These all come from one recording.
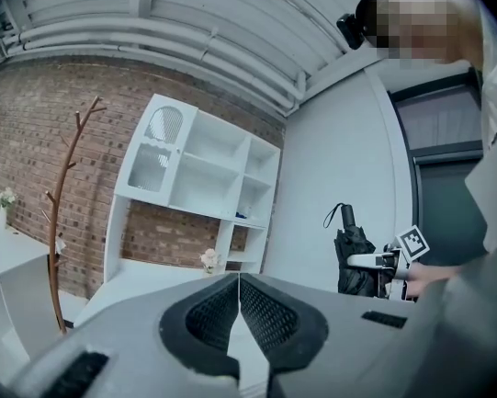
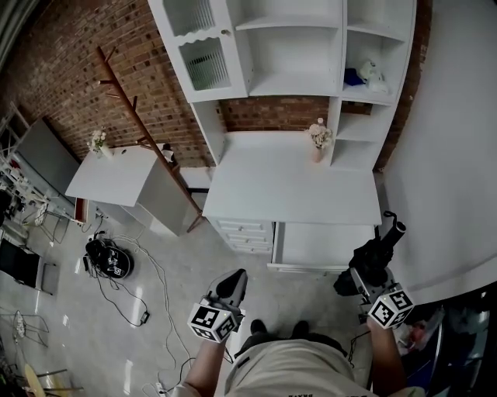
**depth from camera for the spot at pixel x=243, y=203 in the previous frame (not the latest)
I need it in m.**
1.179

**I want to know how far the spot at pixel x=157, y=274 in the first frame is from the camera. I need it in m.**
0.780

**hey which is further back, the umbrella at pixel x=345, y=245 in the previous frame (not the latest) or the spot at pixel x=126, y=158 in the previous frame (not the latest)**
spot at pixel x=126, y=158 in the previous frame (not the latest)

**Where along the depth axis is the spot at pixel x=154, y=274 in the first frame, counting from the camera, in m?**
0.766

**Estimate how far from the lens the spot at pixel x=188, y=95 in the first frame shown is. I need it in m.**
1.062

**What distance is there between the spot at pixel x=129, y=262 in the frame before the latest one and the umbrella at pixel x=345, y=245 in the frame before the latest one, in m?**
1.157

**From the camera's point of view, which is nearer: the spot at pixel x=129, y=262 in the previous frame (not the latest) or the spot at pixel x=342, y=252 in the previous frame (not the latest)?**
spot at pixel x=342, y=252 in the previous frame (not the latest)

